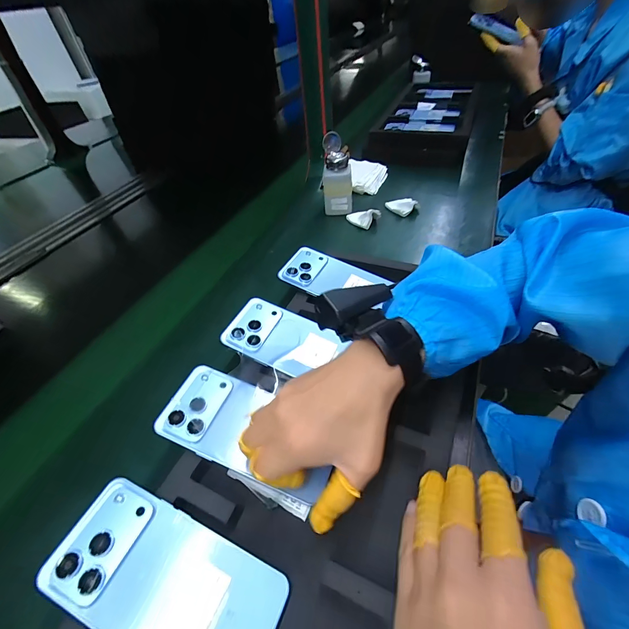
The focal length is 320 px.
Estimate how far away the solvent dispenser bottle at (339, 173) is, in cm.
57.5
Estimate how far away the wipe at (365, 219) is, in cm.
59.0
